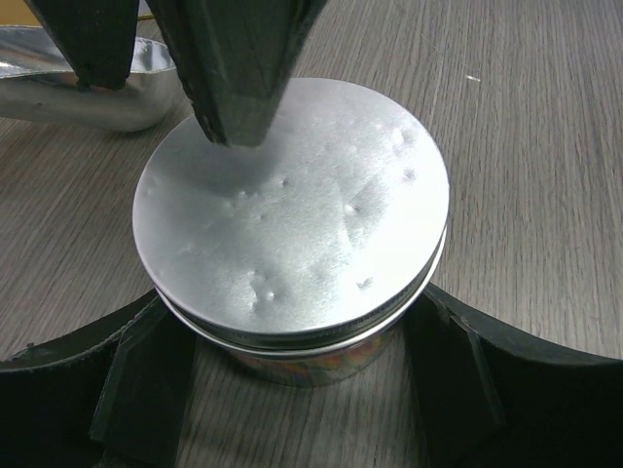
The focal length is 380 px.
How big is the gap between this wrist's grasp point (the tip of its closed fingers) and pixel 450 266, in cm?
6.2

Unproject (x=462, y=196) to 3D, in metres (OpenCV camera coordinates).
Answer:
(0.070, -0.018, 0.178)

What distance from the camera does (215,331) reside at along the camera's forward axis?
3.48 inches

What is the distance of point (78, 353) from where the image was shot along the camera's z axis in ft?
0.238

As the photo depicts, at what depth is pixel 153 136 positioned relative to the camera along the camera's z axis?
0.201m

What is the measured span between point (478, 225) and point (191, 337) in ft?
0.420

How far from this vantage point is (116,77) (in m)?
0.111

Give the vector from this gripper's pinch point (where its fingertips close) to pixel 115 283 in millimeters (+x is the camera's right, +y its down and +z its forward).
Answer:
(-79, 2, 10)

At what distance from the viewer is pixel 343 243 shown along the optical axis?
0.089 m

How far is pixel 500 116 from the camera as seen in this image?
203 millimetres

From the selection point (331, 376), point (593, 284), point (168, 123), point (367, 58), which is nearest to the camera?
point (331, 376)

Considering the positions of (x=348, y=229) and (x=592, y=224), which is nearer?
(x=348, y=229)

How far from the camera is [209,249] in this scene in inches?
3.56

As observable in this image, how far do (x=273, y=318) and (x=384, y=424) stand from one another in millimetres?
76

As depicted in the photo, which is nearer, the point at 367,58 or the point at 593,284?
the point at 593,284

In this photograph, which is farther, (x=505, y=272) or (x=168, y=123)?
(x=168, y=123)

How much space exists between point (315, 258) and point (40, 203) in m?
0.162

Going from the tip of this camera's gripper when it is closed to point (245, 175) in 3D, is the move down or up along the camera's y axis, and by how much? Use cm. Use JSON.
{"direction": "up", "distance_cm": 3.4}

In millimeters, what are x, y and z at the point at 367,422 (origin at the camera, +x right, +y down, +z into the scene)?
(19, 64, 131)

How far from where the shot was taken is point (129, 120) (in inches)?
7.06

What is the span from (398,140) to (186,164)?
0.190 ft

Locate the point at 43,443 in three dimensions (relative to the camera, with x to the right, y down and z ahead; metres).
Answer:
(-0.043, 0.033, 0.061)

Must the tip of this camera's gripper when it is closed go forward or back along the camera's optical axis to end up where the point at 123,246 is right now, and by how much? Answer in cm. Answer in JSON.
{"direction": "forward", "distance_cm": 1.9}

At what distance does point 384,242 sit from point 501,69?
0.191 meters

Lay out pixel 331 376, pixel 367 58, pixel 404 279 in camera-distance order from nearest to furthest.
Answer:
pixel 404 279, pixel 331 376, pixel 367 58

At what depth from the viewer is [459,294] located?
15.4cm
